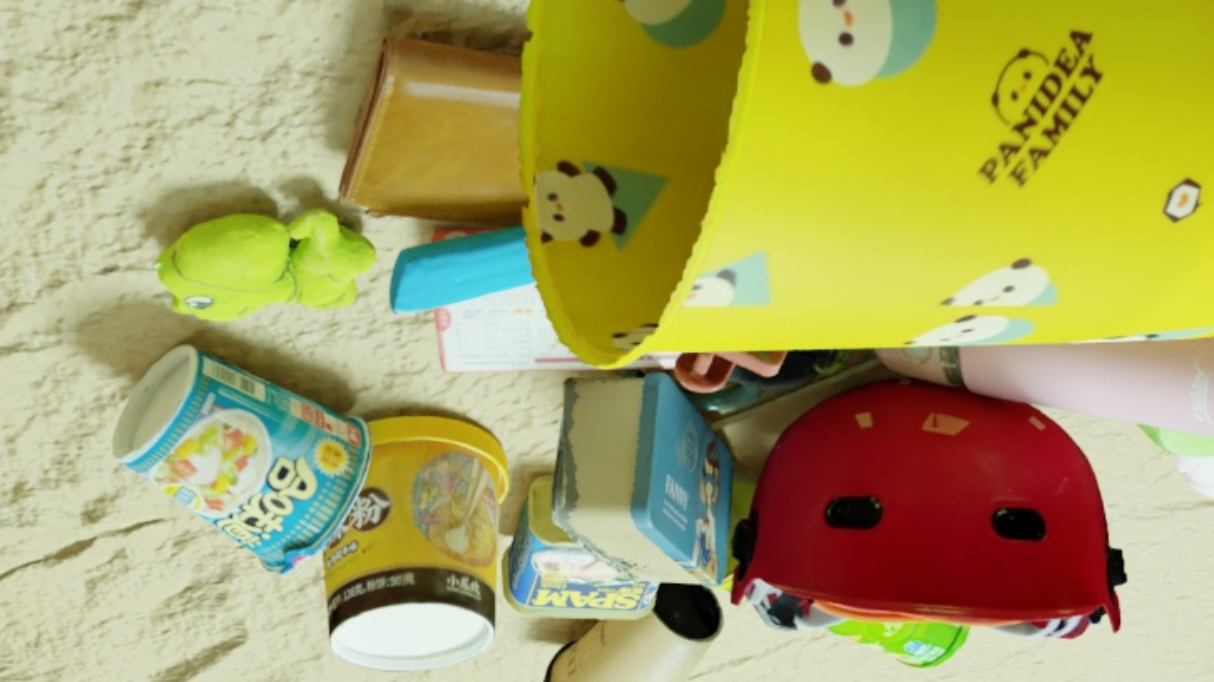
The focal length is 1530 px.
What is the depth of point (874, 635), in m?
0.963
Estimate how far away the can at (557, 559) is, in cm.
97.3
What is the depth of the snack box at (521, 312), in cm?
78.0
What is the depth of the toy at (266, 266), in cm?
75.2
